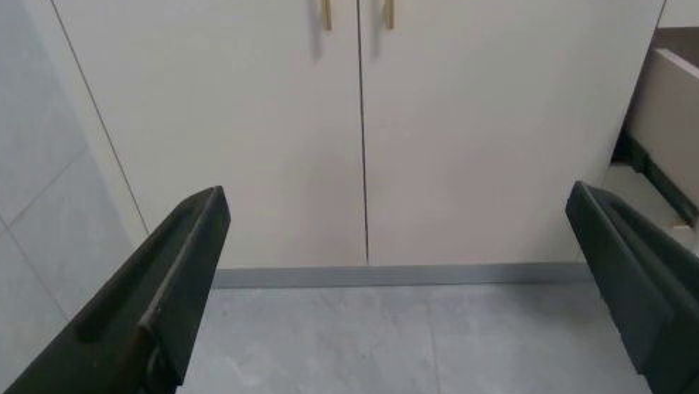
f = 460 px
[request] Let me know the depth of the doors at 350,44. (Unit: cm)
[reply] 65cm
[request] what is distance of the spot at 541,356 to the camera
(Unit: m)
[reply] 0.83m
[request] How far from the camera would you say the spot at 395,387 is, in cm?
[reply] 79cm
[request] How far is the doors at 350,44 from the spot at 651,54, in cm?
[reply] 44cm
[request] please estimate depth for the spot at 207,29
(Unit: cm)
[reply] 64cm
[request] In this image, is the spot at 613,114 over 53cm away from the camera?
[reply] Yes
